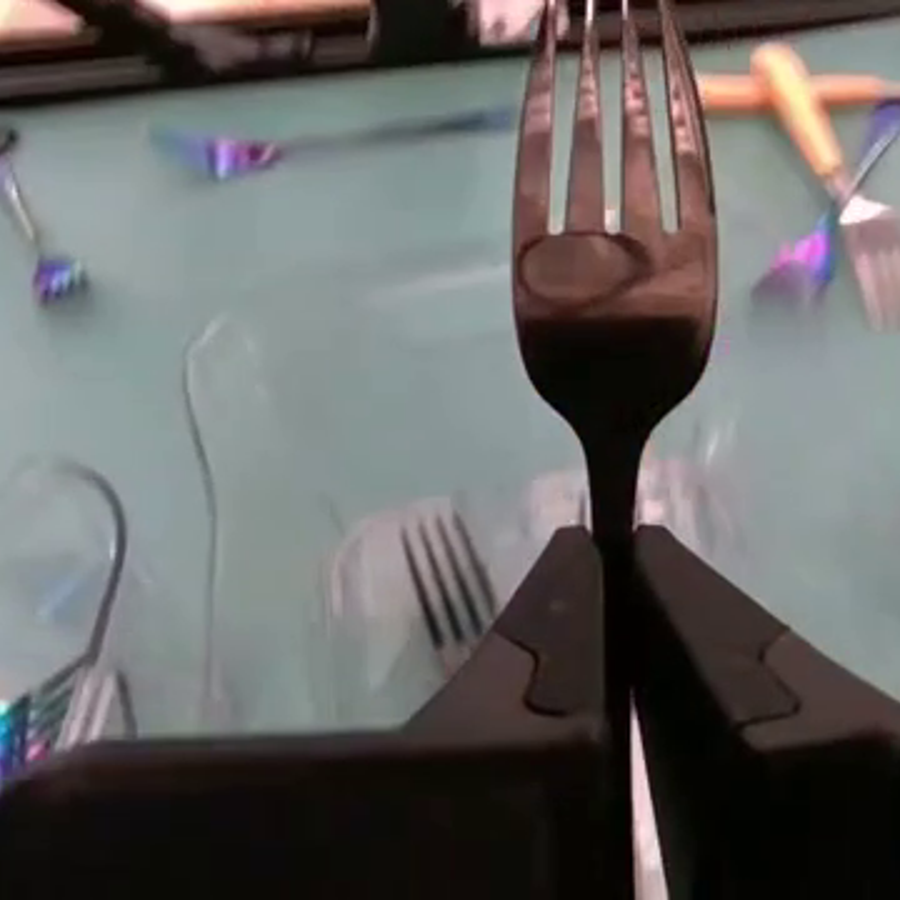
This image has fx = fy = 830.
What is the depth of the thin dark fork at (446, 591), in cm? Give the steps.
Physical size: about 2.5 cm
Endpoints: (419, 600), (488, 578)
Apparent size = sqrt((488 - 419)^2 + (600 - 578)^2) = 72 px
Depth = focal length * physical size / apparent size = 830 * 2.5 / 72 = 28.8 cm
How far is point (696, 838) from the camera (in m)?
0.072
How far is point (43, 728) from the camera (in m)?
0.262
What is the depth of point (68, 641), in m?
0.281
